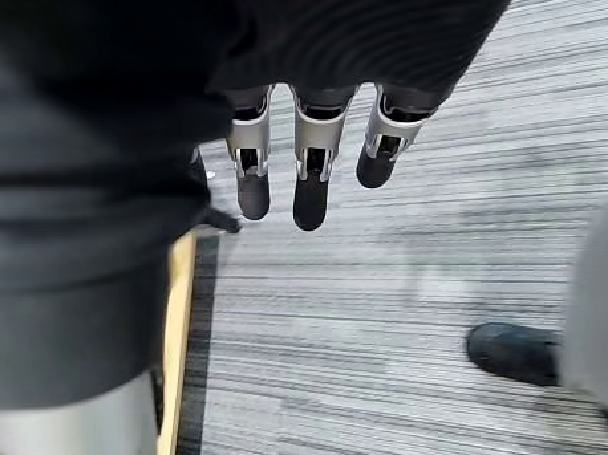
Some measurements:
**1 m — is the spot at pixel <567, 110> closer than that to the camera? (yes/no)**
Yes.

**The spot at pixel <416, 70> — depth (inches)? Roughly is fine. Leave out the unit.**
3

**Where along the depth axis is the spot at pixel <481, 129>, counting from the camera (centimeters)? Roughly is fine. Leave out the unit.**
57

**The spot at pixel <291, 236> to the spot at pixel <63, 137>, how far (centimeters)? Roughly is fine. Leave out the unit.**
62

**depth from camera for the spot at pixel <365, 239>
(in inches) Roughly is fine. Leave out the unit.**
24

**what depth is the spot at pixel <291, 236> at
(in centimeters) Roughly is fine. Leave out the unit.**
66

